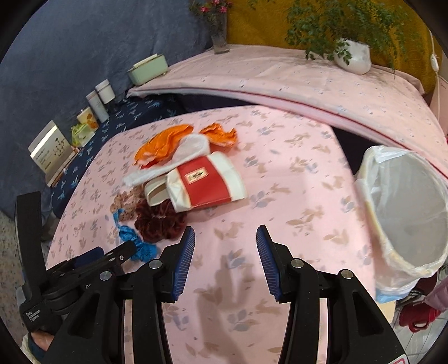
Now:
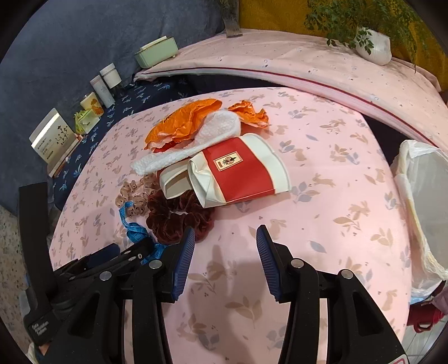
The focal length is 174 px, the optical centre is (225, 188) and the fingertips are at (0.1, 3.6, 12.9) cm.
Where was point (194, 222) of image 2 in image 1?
[170, 224]
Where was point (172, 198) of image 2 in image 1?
[154, 205]
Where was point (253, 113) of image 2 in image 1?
[223, 133]
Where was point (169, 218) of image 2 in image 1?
[151, 221]
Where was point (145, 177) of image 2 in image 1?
[134, 189]
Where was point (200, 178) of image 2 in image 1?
[173, 189]
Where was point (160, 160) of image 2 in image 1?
[144, 175]
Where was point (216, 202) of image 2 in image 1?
[183, 208]
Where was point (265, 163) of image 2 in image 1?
[224, 176]
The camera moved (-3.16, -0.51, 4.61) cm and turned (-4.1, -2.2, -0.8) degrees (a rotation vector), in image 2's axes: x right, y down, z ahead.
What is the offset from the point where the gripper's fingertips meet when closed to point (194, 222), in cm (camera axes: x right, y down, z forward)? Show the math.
Same point in image 1: (170, 224)
Lens distortion: too large to triangulate
Depth by eye ≈ 17.1 cm
Right of the camera ≈ -3.1 cm
Down from the camera ≈ 3.5 cm
Offset = (right, down, depth) − fingertips = (-3.1, 3.5, 17.1) − (0.1, 3.6, 12.9) = (-3.2, -0.1, 4.2) cm
Between the fingers? no
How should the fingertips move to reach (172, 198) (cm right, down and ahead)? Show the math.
Same point in image 1: (154, 205)
Lens distortion: too large to triangulate
Depth by eye ≈ 18.2 cm
Right of the camera ≈ -5.7 cm
Down from the camera ≈ 1.0 cm
Offset = (right, down, depth) − fingertips = (-5.7, 1.0, 18.2) − (0.1, 3.6, 12.9) = (-5.8, -2.6, 5.3) cm
Between the fingers? no
